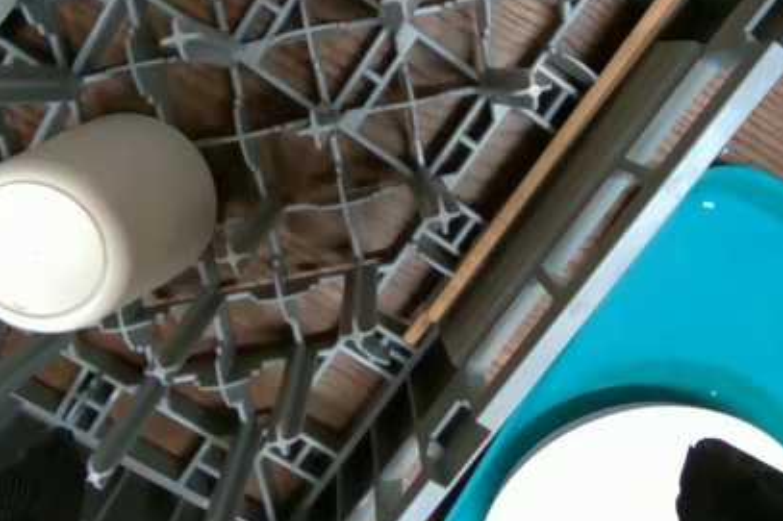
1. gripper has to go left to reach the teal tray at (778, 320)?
No
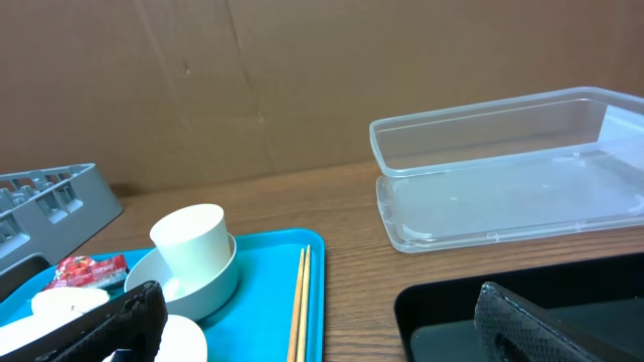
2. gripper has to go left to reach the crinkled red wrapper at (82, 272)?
Yes
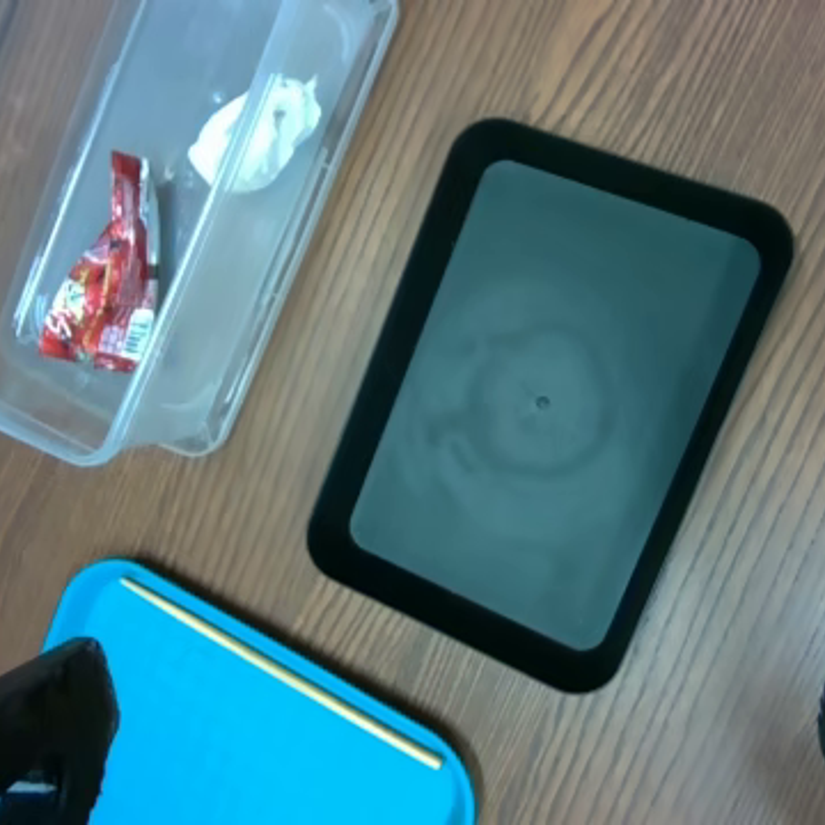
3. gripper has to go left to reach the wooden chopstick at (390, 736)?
Yes
